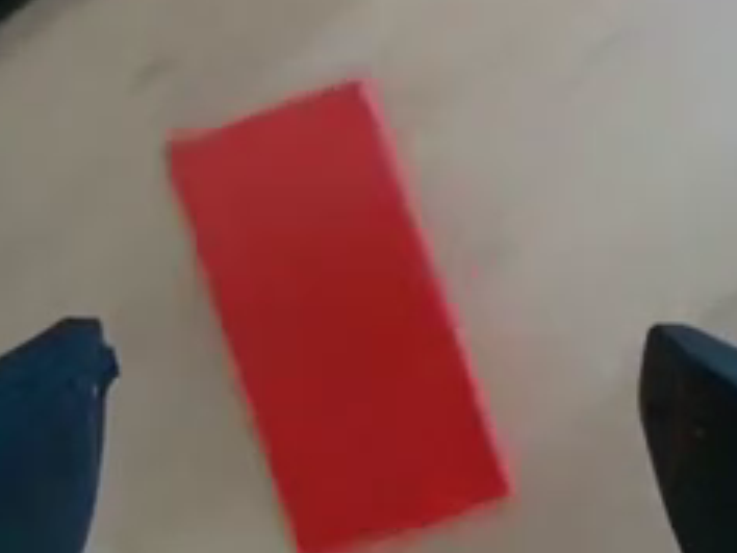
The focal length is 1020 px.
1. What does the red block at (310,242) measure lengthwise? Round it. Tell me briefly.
close to 2 inches
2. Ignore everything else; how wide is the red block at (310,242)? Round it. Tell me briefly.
About 1 inch.
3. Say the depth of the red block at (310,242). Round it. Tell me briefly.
5 inches.
